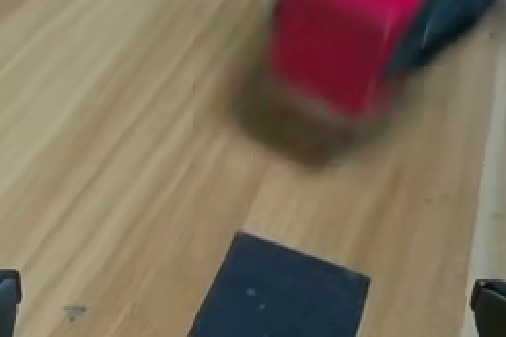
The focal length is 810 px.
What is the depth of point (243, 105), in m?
0.345
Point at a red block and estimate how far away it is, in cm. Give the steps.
Location: (346, 7)
Edges: (278, 5), (391, 48)
Size in pixels = sqrt((391 - 278)^2 + (48 - 5)^2) = 121 px
Actual size ≈ 4.5 cm
Distance from the camera = focal length * actual size / size in pixels = 810 * 4.5 / 121 = 30.1 cm
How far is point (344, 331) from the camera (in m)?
0.260
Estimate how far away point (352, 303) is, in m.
0.269
